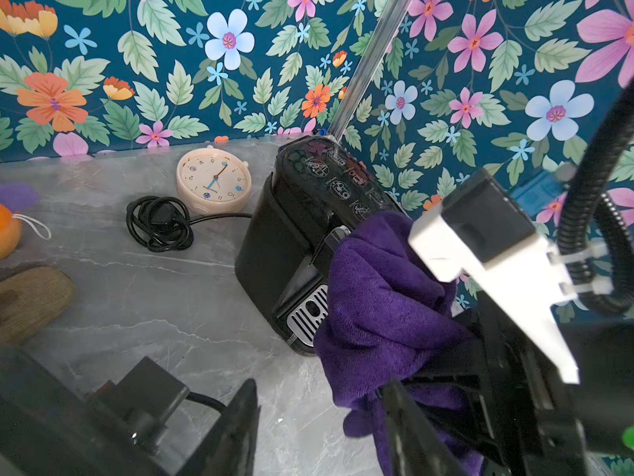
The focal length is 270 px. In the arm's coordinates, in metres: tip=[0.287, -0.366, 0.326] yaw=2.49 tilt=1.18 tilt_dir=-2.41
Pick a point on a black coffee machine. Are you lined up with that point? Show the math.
Black coffee machine: at (321, 194)
Going straight down, the gripper lands at: (222, 443)
Error right in the image ≈ 0.025 m
Error up in the image ≈ 0.175 m
Image right, in the arm's axes = (cos(yaw), sin(yaw)) = (cos(2.49), sin(2.49)) = (-0.795, 0.606)
Image up, in the arm's axes = (-sin(yaw), cos(yaw)) = (-0.606, -0.795)
Move = error right × image right + error up × image up = 0.025 × (-0.795, 0.606) + 0.175 × (-0.606, -0.795) = (-0.126, -0.124) m
New position = tip + move = (0.287, -0.366) + (-0.126, -0.124) = (0.161, -0.490) m
Distance to move = √((-0.126)² + (-0.124)²) = 0.177 m
Lined up (within 0.02 m)? 0.177 ≥ 0.02, so no
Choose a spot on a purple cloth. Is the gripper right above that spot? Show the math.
Purple cloth: at (390, 326)
Going straight down, the gripper lands at: (222, 443)
Error right in the image ≈ 0.056 m
Error up in the image ≈ 0.042 m
Image right, in the arm's axes = (cos(yaw), sin(yaw)) = (cos(2.49), sin(2.49)) = (-0.795, 0.606)
Image up, in the arm's axes = (-sin(yaw), cos(yaw)) = (-0.606, -0.795)
Move = error right × image right + error up × image up = 0.056 × (-0.795, 0.606) + 0.042 × (-0.606, -0.795) = (-0.070, 0.001) m
New position = tip + move = (0.287, -0.366) + (-0.070, 0.001) = (0.217, -0.365) m
Distance to move = √((-0.070)² + 0.001²) = 0.070 m
Lined up (within 0.02 m)? 0.070 ≥ 0.02, so no
